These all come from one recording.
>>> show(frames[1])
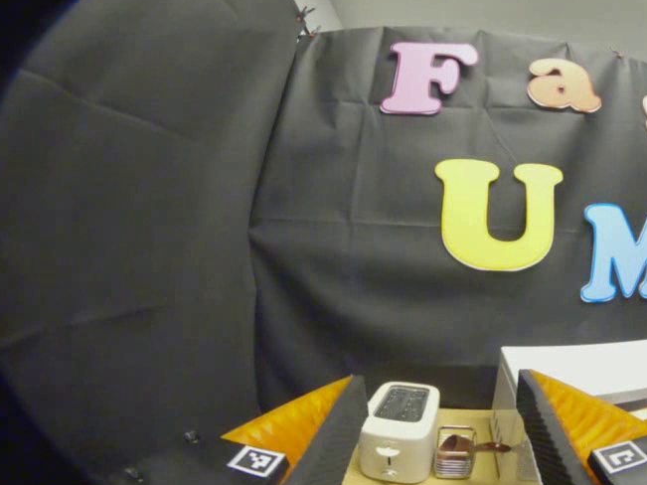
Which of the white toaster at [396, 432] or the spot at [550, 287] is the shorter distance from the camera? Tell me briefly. The nearer one is the white toaster at [396, 432].
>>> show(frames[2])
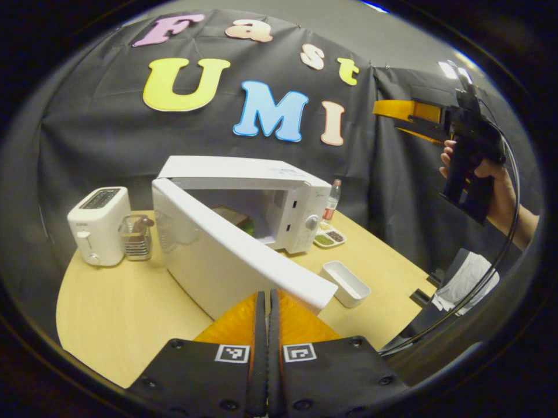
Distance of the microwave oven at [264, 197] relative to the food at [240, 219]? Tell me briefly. About 11.3 centimetres apart.
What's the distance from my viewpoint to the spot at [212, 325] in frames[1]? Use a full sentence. The camera is 71.2 centimetres from the spot at [212, 325] in frames[1].
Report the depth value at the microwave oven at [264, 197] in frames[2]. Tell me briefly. It's 60.3 centimetres away.
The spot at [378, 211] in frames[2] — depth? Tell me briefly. 108.7 centimetres or so.
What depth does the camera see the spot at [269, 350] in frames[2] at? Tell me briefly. I'd say 6.4 centimetres.
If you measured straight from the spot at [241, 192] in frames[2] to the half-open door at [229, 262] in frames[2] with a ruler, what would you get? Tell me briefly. Around 45.3 centimetres.
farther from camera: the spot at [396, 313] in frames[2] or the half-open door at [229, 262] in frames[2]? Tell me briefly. The spot at [396, 313] in frames[2] lies farther out.
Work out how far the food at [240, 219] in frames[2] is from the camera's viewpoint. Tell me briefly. It's about 59.5 centimetres away.
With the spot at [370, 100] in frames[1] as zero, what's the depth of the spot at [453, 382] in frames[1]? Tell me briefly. Looks like -18.1 centimetres.
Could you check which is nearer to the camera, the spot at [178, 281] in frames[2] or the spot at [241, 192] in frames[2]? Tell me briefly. That's the spot at [178, 281] in frames[2].
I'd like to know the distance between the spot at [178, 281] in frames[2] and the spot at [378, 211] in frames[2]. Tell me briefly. 116.0 centimetres or so.
